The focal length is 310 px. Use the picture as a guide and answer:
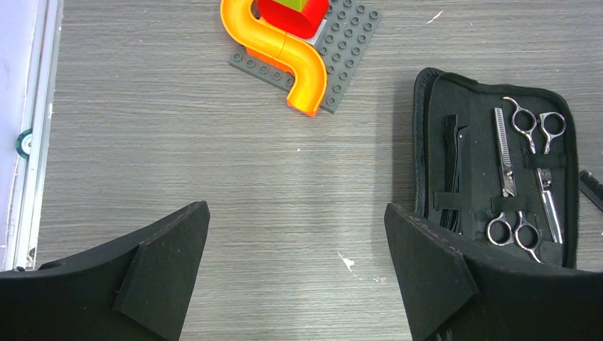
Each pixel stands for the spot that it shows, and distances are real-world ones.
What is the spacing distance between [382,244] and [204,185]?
196 millimetres

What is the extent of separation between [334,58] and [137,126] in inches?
8.87

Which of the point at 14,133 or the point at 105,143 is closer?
the point at 105,143

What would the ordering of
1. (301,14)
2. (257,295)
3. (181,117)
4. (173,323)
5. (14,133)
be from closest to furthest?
(173,323) < (301,14) < (257,295) < (181,117) < (14,133)

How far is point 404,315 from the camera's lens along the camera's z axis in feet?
1.01

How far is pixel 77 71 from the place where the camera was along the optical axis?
33.7cm

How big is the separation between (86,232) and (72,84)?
6.44 inches

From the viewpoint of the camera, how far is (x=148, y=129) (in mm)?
329

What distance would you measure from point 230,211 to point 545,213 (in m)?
0.33

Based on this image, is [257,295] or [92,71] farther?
[92,71]

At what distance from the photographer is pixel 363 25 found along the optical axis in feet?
1.12

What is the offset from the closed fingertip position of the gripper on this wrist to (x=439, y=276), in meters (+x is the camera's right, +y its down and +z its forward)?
(0.045, 0.014, -0.057)

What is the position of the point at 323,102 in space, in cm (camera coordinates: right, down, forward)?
(2.4, -7.3, 32.9)

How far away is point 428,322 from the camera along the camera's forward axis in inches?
3.94

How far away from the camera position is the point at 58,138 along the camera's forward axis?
0.33m

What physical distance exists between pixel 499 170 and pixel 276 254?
0.25m

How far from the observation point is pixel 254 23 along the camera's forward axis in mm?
309

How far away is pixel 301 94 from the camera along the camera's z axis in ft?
1.03

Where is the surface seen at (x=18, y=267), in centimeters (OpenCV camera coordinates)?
(-30.5, 10.4, 32.8)

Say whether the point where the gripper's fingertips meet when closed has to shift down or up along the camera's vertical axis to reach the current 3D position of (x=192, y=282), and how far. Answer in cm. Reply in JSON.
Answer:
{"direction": "down", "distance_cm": 2.8}

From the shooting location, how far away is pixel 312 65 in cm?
31.2

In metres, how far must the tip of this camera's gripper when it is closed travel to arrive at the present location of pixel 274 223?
0.17

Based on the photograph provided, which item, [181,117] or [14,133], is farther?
[14,133]

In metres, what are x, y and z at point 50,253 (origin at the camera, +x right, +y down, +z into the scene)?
(-0.258, 0.085, 0.312)

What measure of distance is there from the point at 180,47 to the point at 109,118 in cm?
11.0

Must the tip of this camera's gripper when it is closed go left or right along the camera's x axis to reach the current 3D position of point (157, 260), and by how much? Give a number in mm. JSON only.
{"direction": "left", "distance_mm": 42}

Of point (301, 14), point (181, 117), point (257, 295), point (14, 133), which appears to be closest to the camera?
point (301, 14)
